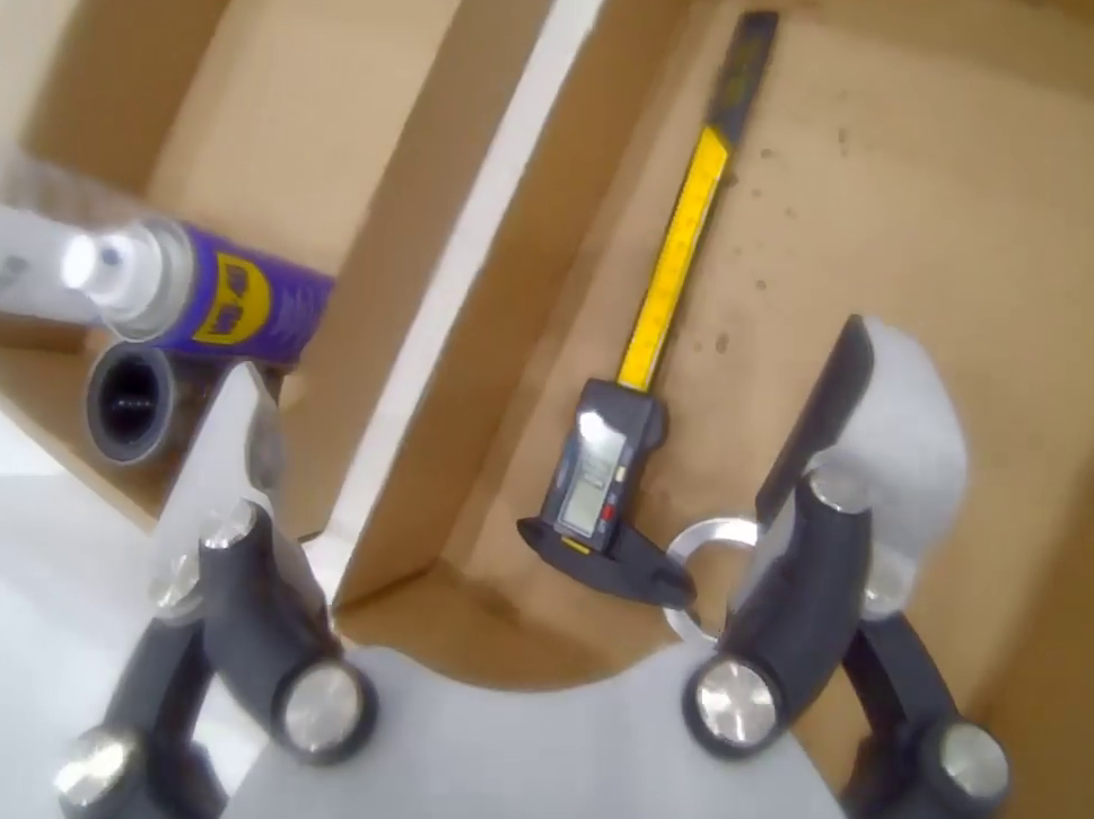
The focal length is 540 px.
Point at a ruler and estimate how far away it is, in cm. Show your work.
Pixel: (751, 44)
Opposite edges: (632, 388), (763, 10)
Apparent span = sqrt((763 - 632)**2 + (388 - 10)**2) = 400 px
Real span ~ 16.4 cm
Distance = focal length * real span / apparent span = 540 * 16.4 / 400 = 22.1 cm
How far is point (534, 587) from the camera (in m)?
0.221
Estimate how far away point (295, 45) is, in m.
0.291
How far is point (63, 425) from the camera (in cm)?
22.9
